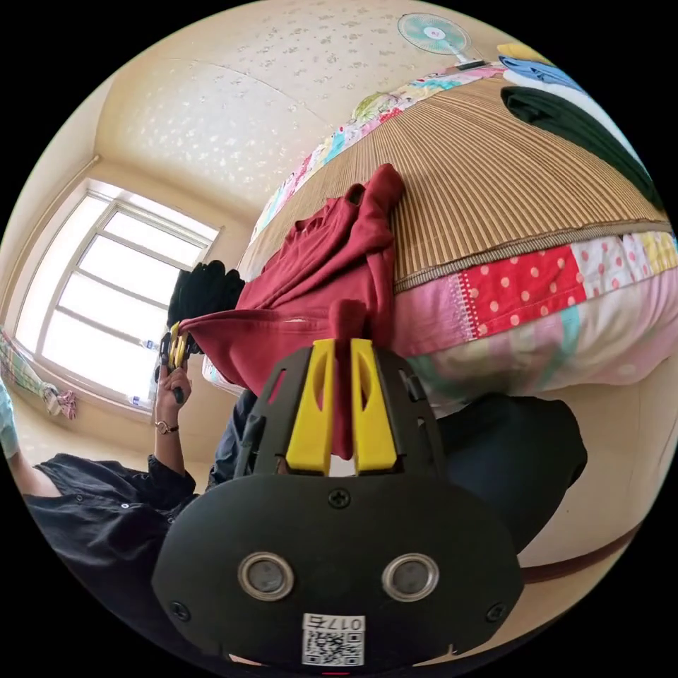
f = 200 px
If you measured straight from the point at [484, 275] to the point at [224, 186] with a ruler, what would you get? Use a full sentence. Answer: The segment joining the point at [484, 275] and the point at [224, 186] has a length of 2460 millimeters.
For this image, determine the depth of the point at [318, 520]. Use a full sentence. Answer: The range from the camera to the point at [318, 520] is 39 millimeters.
Tell me how far into the scene the point at [498, 304] sits, measured from the camera. Use a full sentence. Answer: From where the picture was taken, the point at [498, 304] is about 144 millimeters away.
